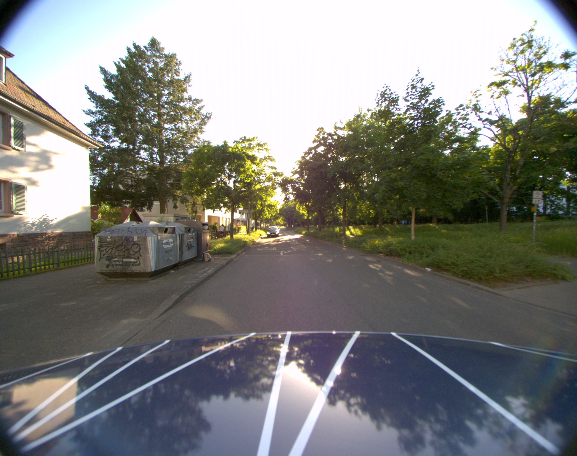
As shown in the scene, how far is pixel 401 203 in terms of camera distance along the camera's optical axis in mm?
9028

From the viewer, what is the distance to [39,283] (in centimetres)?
577

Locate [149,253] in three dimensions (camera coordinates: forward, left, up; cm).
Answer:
(537, 373, -61)

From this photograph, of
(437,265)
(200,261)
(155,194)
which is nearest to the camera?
(437,265)

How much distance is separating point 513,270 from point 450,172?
4.40 m

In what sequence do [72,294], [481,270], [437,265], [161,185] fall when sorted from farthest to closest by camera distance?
[161,185] → [437,265] → [481,270] → [72,294]

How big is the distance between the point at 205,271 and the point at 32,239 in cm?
903

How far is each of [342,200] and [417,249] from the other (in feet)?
28.7

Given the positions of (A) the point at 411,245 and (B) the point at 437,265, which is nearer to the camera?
(B) the point at 437,265

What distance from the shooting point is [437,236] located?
15.7 meters

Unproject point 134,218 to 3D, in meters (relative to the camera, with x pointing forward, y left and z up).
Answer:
(21.69, 16.63, 1.26)

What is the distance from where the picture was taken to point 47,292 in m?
5.03

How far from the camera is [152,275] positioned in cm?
545

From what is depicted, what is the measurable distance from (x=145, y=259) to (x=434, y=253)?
9.82 meters

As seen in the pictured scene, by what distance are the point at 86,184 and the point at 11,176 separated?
13.2 feet

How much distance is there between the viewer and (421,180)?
8.44 metres

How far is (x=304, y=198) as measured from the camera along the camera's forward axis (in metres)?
27.6

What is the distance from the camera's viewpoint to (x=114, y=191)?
19.8m

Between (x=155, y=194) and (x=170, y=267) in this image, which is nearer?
(x=170, y=267)

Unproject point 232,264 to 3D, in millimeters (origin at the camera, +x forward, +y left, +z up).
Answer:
(9291, 2631, -1587)

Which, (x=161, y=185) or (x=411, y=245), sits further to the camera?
(x=161, y=185)

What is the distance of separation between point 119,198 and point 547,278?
30.8m

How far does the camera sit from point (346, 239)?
57.3 ft
